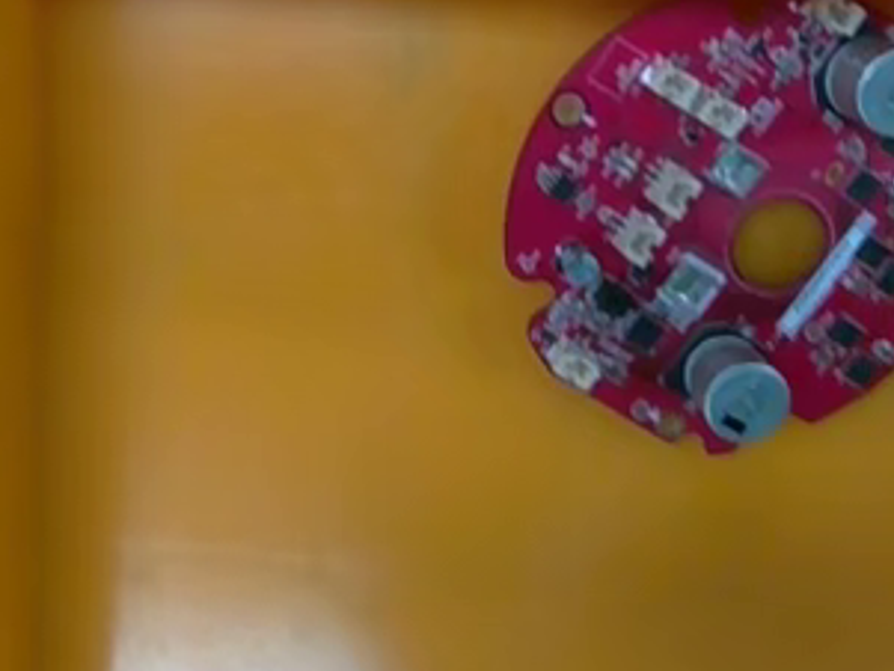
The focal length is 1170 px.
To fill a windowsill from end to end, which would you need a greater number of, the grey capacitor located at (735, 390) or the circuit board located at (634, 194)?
the grey capacitor
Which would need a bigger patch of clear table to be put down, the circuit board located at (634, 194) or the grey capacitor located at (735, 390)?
the circuit board
